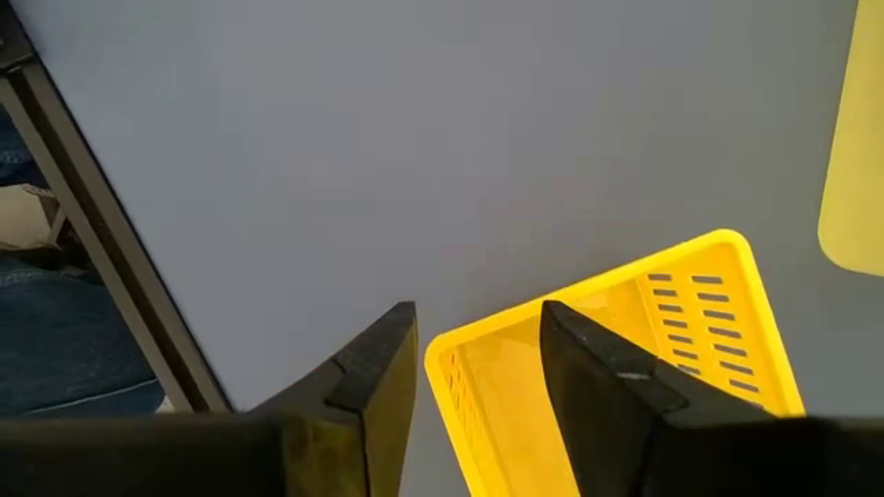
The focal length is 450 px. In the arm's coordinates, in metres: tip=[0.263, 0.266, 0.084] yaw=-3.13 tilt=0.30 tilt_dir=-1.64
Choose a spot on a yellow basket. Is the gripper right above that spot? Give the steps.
Yellow basket: at (680, 301)
Going straight down, the gripper lands at: (460, 279)
Error right in the picture ≈ 0.088 m
Error up in the picture ≈ -0.007 m
Picture right, in the arm's axes = (cos(yaw), sin(yaw)) = (cos(-3.13), sin(-3.13)) = (-1.000, -0.012)
Picture up, in the arm's axes = (-sin(yaw), cos(yaw)) = (0.012, -1.000)
Move = error right * picture right + error up * picture up = 0.088 * (-1.000, -0.012) + (-0.007) * (0.012, -1.000) = (-0.088, 0.006) m
Target = tip + move = (0.263, 0.266) + (-0.088, 0.006) = (0.175, 0.272) m
Distance to move = sqrt((-0.088)^2 + 0.006^2) = 0.088 m
Lined up (within 0.02 m)? 0.088 >= 0.02, so no
